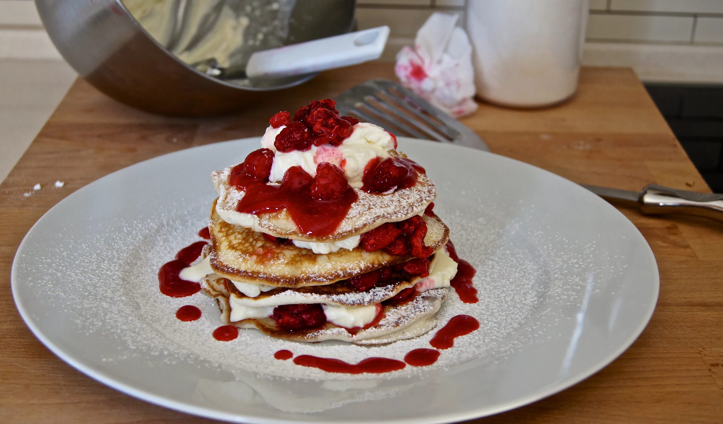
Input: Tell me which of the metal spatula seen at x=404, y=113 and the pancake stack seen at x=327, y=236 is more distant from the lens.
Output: the metal spatula
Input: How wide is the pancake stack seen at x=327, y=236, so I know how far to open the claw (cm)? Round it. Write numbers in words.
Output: eleven centimetres
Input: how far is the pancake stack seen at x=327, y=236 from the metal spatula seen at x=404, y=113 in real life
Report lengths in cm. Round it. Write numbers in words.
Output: twenty-one centimetres
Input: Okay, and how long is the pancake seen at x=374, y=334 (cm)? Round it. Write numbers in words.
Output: ten centimetres
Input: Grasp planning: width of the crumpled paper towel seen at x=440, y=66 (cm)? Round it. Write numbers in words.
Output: five centimetres
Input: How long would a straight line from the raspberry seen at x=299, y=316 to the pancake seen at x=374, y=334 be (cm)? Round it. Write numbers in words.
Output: three centimetres
